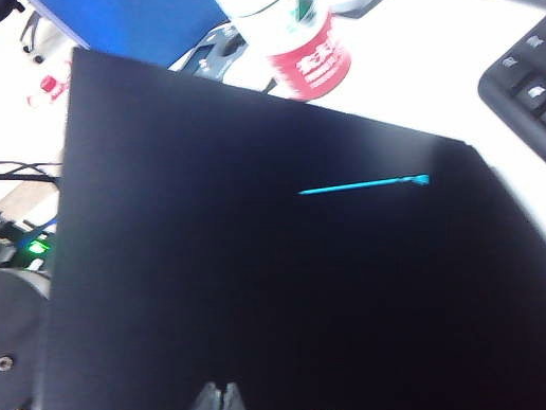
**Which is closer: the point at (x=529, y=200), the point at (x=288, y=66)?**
the point at (x=529, y=200)

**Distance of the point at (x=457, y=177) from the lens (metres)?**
about 0.258 m

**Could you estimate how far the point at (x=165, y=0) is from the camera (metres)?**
about 0.632 m

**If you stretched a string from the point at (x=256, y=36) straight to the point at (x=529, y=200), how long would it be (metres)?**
about 0.203 m

